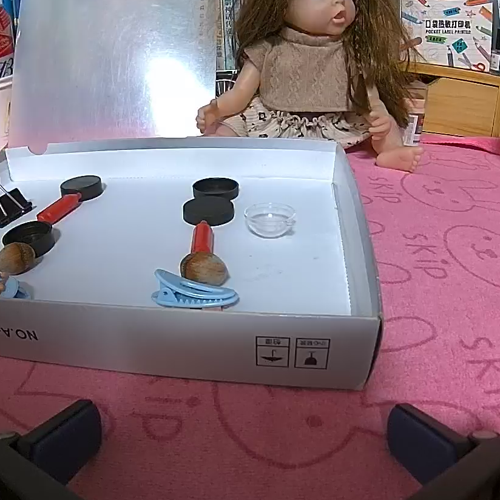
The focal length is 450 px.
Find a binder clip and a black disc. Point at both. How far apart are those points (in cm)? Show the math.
Binder clip: pixel (11, 204), depth ≈ 30.7 cm
Black disc: pixel (214, 210), depth ≈ 29.4 cm
Gap in the image plane ≈ 15.8 cm
Depth gap = 30.7 − 29.4 = 1.3 cm
Straight-line distance = √(gap in the image plane² + depth gap²) = √(15.8² + 1.3²) = 15.9 cm
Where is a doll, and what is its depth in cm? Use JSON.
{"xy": [318, 34], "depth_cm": 37.6}
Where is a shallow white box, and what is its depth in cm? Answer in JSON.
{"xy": [305, 320], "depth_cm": 15.6}
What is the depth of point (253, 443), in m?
0.157
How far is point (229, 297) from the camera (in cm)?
20.9
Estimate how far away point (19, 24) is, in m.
0.393
